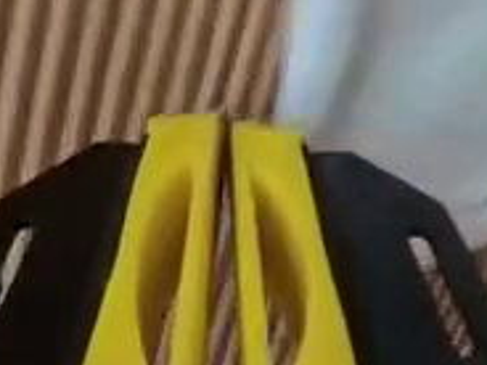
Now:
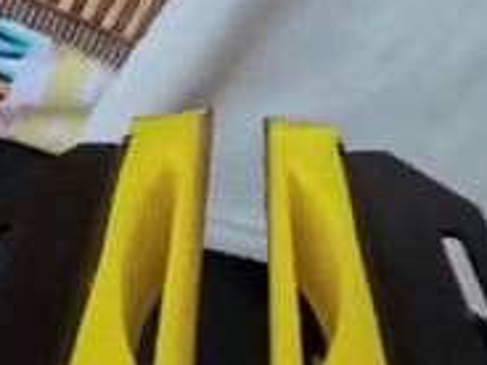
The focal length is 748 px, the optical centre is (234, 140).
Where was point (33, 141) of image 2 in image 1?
hidden
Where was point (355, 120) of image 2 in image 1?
hidden
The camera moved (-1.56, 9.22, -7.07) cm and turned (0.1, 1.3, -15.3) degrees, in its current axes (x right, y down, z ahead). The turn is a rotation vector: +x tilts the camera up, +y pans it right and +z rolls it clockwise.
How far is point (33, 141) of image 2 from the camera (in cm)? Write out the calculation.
Same point in image 1: hidden, so can't triangulate
Depth by eye: about 45.4 cm
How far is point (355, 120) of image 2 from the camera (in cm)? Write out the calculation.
Same point in image 1: hidden, so can't triangulate
Depth by eye: about 45.8 cm
